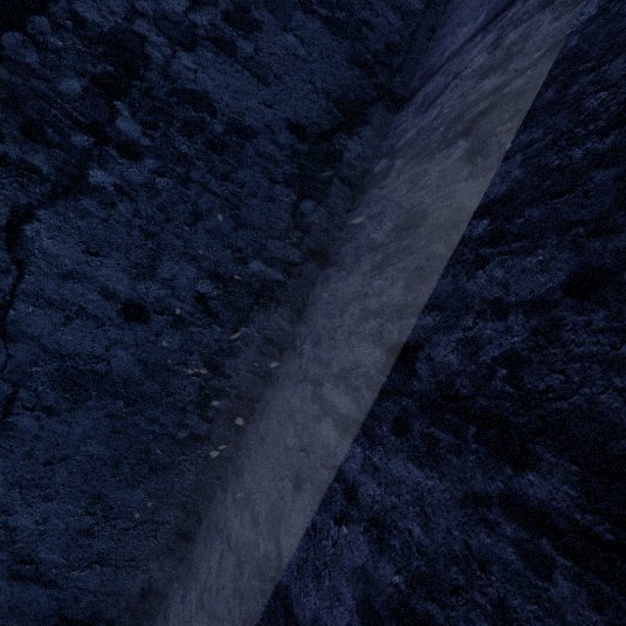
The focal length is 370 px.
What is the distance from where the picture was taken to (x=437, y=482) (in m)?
1.08

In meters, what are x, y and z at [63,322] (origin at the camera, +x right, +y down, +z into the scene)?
(-1.65, 0.06, 2.38)

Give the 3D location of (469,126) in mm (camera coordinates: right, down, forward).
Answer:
(791, -945, 1964)

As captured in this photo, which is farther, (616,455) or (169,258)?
(169,258)

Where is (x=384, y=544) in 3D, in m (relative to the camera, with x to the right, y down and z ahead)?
(0.21, 0.70, 1.13)

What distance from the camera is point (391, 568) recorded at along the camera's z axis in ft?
3.51

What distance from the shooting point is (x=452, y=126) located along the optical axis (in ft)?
7.06

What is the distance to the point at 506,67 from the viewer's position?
6.34 feet

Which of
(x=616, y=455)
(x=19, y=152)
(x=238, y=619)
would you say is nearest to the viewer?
(x=616, y=455)

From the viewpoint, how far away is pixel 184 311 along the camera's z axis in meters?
2.65

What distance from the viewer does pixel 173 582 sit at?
2573mm

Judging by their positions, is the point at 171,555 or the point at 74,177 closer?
the point at 74,177

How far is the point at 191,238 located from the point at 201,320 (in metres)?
0.60

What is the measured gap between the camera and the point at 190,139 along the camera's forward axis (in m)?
2.68

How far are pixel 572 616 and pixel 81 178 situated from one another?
119 inches

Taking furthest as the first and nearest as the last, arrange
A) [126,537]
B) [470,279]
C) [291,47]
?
[291,47] → [126,537] → [470,279]

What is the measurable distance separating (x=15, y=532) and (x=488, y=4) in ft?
15.2

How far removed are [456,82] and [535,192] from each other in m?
1.52

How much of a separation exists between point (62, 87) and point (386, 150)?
233 centimetres

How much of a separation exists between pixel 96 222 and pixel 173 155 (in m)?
0.72

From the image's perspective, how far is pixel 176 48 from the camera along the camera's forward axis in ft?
8.71

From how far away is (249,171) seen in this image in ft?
9.32
